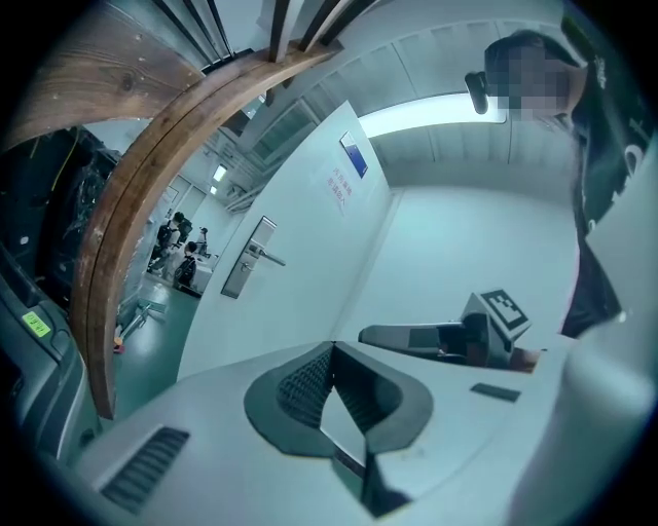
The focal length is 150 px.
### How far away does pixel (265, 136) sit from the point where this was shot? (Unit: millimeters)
1802 millimeters.

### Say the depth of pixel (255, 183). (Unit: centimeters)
It's about 331.0 centimeters away.

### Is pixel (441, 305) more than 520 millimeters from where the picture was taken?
Yes.

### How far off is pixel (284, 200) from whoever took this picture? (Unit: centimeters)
About 60.3 centimeters.

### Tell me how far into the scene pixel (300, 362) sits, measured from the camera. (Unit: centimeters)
Depth: 7.6 centimeters.

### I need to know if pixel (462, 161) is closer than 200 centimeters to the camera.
Yes.

